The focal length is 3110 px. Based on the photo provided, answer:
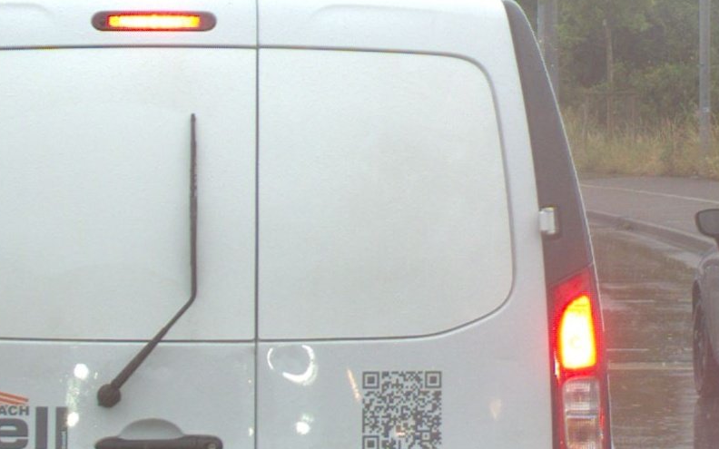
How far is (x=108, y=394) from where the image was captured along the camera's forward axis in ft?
19.0

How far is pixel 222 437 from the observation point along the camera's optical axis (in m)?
5.78

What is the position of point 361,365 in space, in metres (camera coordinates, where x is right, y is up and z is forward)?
(0.00, -0.26, 5.80)

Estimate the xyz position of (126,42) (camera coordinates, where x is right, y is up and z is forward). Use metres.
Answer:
(-0.44, 0.34, 5.81)

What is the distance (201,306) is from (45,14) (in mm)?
625

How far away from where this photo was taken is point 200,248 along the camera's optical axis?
5773 millimetres

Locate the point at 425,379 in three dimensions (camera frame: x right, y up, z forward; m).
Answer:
(0.12, -0.29, 5.82)

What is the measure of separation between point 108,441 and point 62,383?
0.14 m

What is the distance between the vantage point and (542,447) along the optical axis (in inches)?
229

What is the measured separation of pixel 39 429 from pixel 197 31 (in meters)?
0.80

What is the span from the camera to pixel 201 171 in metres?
5.77

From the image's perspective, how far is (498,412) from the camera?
5795mm

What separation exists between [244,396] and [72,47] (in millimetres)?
730

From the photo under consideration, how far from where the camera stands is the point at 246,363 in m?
5.77

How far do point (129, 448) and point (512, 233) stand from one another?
2.69 feet

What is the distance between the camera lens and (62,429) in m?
5.78

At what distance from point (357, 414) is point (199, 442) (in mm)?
298

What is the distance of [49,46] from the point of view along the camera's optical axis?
5.83m
